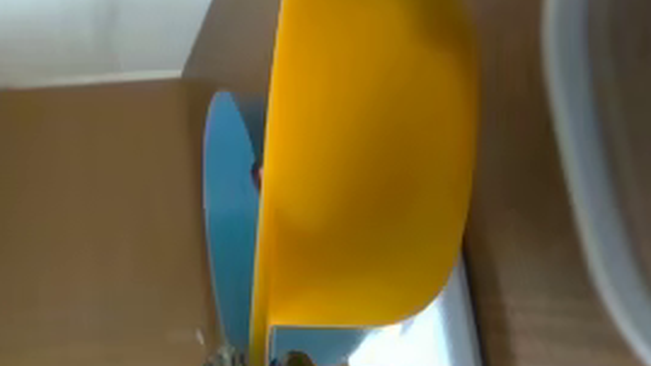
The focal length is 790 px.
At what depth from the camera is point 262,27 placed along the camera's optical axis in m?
0.75

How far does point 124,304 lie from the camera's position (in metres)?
1.19

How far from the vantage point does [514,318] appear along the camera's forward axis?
0.37m

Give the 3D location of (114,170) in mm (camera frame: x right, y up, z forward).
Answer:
(-331, 20, 1217)

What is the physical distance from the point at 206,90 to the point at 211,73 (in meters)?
0.04

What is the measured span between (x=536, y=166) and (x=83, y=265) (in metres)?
0.97

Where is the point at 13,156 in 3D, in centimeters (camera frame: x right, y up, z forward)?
(-48.3, 4.1, 118.5)

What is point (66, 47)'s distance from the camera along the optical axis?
3.535 ft

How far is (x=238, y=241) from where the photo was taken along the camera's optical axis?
51.1 cm

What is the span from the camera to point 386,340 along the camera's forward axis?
1.493ft

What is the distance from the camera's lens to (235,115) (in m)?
0.46

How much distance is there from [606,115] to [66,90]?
45.32 inches

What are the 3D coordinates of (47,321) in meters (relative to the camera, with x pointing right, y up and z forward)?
(-0.410, -0.201, 1.155)

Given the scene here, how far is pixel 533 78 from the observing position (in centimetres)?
32.9

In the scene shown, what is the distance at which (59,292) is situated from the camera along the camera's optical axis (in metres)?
1.17

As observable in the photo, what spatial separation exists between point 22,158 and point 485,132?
0.98 metres
